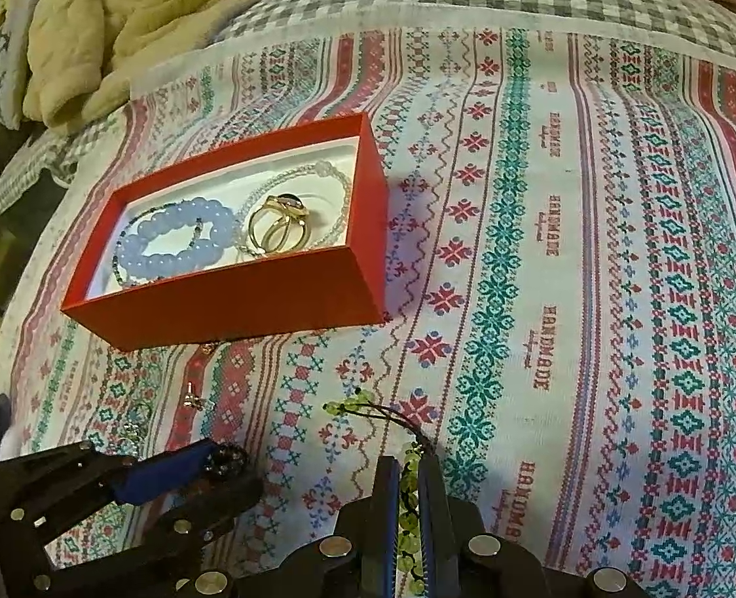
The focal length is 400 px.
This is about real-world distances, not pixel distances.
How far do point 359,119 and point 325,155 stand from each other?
27 millimetres

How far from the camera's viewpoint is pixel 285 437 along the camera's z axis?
17.6cm

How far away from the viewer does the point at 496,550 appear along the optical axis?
6.4cm

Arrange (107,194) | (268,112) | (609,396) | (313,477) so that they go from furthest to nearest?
(107,194), (268,112), (313,477), (609,396)

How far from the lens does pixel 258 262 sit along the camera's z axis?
0.154 meters

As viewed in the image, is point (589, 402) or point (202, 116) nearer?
point (589, 402)

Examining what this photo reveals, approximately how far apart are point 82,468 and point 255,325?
112 millimetres

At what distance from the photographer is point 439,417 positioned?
161 millimetres

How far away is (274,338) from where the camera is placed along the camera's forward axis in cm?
20.6

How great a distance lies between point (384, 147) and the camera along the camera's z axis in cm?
25.3

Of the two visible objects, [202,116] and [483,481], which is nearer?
[483,481]

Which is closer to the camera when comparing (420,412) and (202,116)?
(420,412)

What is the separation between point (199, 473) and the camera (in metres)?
0.160

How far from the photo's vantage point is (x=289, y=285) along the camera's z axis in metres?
0.167

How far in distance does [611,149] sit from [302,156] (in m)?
0.180

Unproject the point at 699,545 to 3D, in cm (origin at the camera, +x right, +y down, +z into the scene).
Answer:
(13.2, 9.3, 9.7)

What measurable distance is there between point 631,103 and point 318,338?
0.263 m

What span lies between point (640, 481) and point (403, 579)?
0.342 feet

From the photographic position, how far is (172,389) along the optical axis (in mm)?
208

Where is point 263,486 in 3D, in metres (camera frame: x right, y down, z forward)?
(-0.049, 0.083, 0.165)

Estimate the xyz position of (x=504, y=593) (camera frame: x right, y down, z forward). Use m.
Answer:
(0.022, 0.049, 0.052)

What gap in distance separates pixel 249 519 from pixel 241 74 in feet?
1.283

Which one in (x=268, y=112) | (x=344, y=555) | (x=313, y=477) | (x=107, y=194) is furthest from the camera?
(x=107, y=194)
